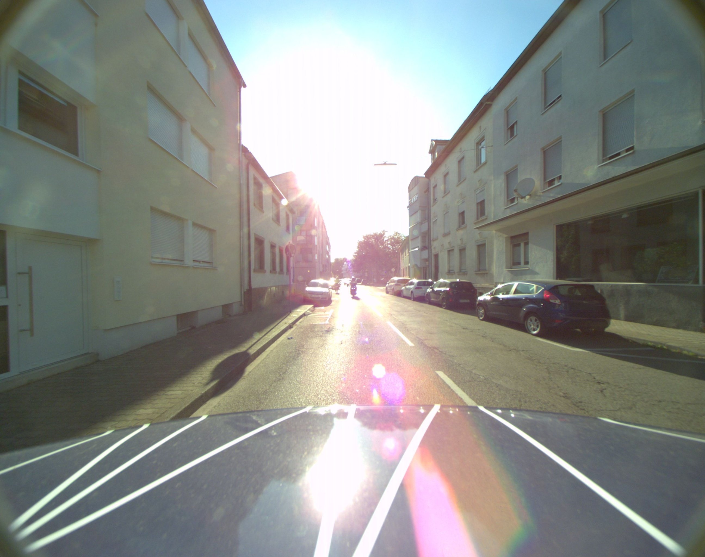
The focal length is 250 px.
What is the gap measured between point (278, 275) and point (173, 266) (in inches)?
362

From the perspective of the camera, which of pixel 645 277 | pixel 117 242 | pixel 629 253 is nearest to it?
pixel 117 242

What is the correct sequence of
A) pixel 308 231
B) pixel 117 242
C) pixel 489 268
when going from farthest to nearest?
1. pixel 308 231
2. pixel 489 268
3. pixel 117 242

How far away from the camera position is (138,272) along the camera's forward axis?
525 centimetres

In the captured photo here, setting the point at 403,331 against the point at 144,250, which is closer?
the point at 144,250

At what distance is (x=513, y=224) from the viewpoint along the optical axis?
10.9 meters

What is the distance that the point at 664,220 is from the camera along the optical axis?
7064 millimetres

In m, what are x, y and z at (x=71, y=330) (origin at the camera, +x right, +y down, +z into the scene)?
(-4.77, 0.82, 4.18)

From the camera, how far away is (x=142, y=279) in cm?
534

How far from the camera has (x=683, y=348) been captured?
5.77 m

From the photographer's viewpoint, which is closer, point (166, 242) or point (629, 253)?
point (166, 242)

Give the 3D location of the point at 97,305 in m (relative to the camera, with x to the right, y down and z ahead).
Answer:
(-4.57, 0.43, 4.41)

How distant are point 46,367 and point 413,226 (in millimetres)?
27578

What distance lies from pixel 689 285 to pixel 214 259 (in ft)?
43.8

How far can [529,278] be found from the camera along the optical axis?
11153 millimetres

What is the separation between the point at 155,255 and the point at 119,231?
1.13 metres

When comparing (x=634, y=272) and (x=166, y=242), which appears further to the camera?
(x=634, y=272)

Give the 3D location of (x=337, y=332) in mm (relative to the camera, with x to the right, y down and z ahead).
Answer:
(-518, 1603, 7698)

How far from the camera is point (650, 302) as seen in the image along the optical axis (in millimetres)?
6783

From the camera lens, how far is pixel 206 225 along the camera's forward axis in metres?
7.84

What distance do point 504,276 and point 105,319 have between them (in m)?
14.9

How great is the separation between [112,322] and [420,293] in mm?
14920

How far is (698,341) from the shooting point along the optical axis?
5859mm
